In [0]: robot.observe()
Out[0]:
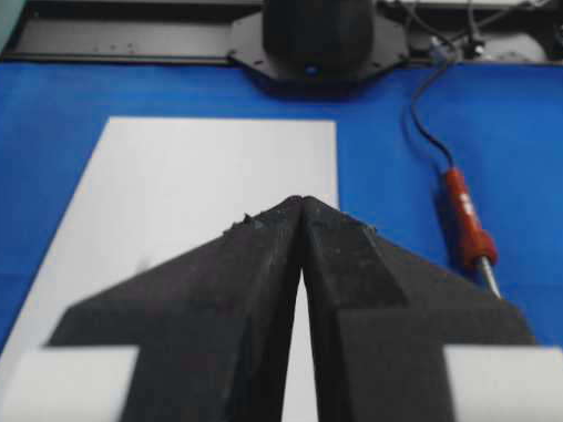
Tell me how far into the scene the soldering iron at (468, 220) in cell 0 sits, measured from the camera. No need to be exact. roughly 0.52m
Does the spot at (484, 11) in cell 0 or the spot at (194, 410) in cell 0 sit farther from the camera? the spot at (484, 11) in cell 0
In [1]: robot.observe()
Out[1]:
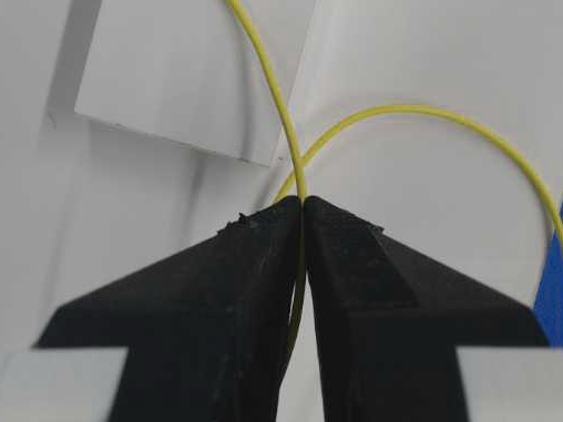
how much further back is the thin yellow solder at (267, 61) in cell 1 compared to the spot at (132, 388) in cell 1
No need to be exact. roughly 0.12m
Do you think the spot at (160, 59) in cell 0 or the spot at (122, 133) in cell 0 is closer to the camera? the spot at (122, 133) in cell 0
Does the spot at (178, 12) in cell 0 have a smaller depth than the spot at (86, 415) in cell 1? no
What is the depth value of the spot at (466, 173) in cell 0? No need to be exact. roughly 0.62m
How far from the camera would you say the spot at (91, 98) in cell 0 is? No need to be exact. roughly 0.72m
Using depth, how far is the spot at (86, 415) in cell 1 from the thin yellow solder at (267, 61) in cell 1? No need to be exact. roughly 0.13m
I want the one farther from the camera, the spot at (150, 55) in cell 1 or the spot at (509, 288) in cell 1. the spot at (509, 288) in cell 1
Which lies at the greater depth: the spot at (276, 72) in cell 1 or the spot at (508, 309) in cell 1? the spot at (276, 72) in cell 1
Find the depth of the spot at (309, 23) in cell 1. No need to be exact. roughly 0.19m
